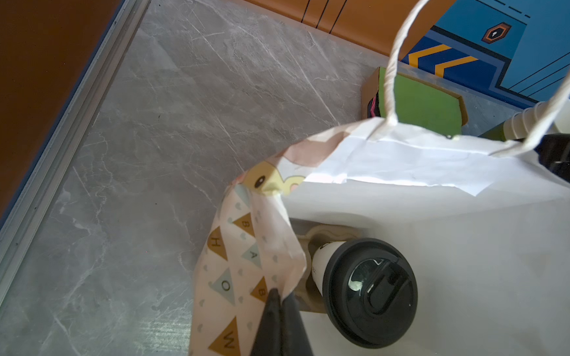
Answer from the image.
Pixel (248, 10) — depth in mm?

The scene depth at pixel (248, 10) is 452 millimeters.

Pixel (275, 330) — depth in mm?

The scene depth at pixel (275, 330) is 70 millimeters.

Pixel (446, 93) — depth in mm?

The scene depth at pixel (446, 93) is 466 millimeters.

